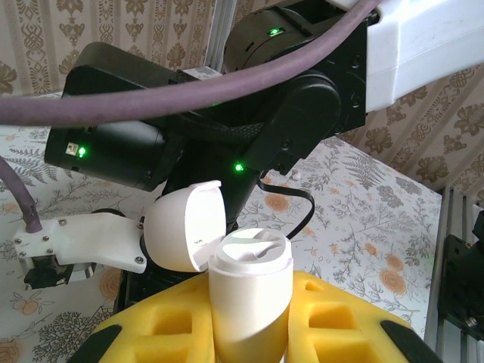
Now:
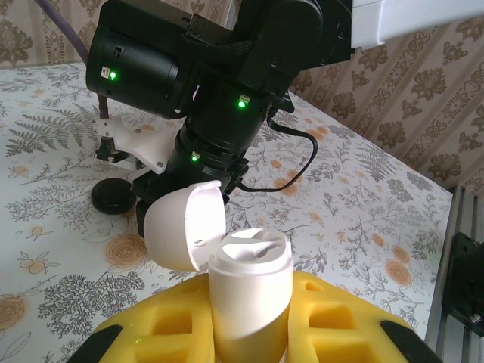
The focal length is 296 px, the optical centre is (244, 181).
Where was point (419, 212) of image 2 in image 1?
[410, 217]
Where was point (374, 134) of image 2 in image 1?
[361, 141]
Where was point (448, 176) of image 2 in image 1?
[436, 178]
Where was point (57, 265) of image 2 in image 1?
[50, 304]
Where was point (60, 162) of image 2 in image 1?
[50, 196]
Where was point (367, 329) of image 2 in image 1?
on the gripper
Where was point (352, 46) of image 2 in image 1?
moved
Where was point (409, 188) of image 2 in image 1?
[399, 193]
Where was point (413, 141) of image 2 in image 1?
[399, 145]
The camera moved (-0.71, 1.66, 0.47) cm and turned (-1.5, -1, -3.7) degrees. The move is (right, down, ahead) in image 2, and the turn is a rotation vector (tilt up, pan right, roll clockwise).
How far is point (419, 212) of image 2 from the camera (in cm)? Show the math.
Match in image 1: (410, 217)
Lens distortion: small
Without the rotation = (410, 217) rotated by (1.5, 1, 3.7) degrees = (414, 220)
Shift in y = 220 - 212 = 8 px, too small to triangulate
Depth: about 54.3 cm
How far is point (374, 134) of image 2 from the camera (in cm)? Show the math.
Match in image 1: (361, 141)
Lens distortion: small
Without the rotation = (361, 141) rotated by (1.5, 1, 3.7) degrees = (370, 141)
Shift in y = 141 - 134 = 7 px, too small to triangulate
Depth: about 75.6 cm
